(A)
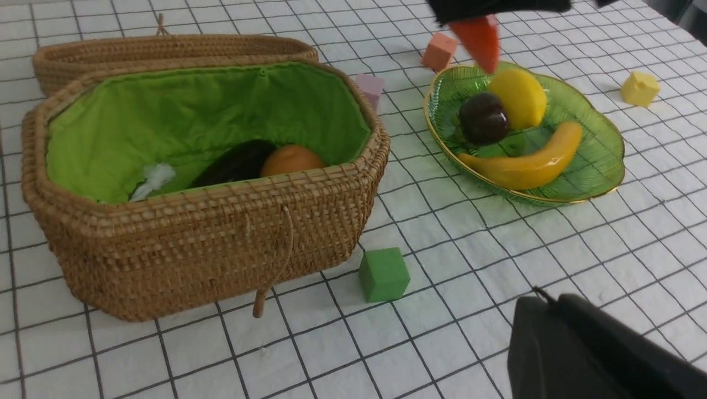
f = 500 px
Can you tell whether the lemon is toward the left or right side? right
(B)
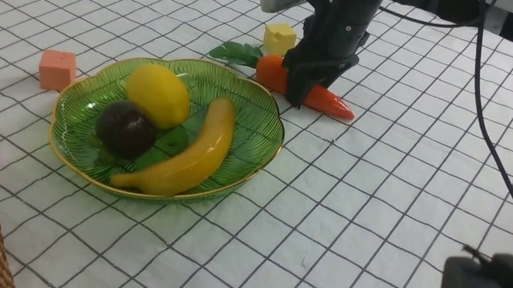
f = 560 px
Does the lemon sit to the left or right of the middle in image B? left
